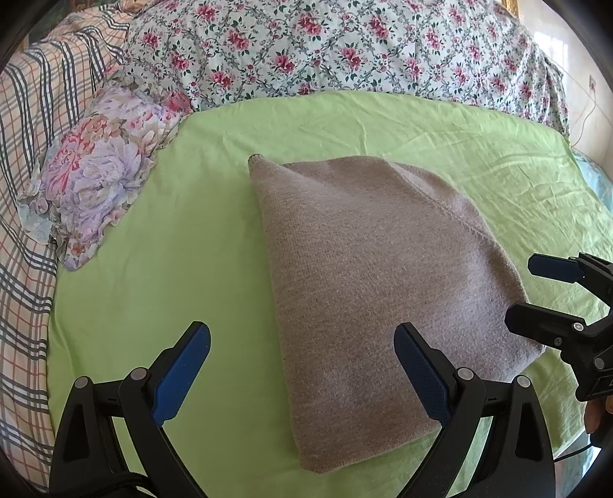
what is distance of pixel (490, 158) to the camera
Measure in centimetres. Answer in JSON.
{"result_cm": 32.9}
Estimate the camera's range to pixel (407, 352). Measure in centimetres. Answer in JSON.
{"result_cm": 9.5}
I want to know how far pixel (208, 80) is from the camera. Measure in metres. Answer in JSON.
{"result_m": 0.378}
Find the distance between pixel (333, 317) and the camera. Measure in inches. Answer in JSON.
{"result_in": 5.9}
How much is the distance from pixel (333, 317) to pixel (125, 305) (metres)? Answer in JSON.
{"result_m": 0.240}
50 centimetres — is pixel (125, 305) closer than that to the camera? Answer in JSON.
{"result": true}
